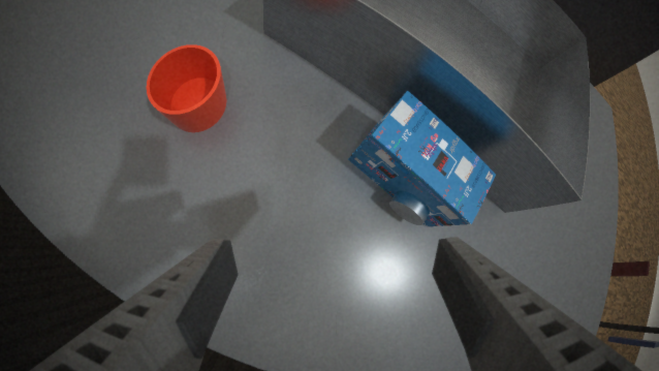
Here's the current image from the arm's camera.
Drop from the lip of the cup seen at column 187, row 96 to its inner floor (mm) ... 48 millimetres
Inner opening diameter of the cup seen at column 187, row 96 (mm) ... 61 millimetres
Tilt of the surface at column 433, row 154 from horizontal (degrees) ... 0 degrees
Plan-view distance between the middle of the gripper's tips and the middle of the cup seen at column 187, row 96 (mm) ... 163 millimetres
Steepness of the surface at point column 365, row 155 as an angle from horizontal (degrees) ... 90 degrees
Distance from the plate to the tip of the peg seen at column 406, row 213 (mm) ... 12 millimetres
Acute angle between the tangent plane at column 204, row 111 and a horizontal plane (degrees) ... 88 degrees
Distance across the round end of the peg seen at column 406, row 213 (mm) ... 36 millimetres
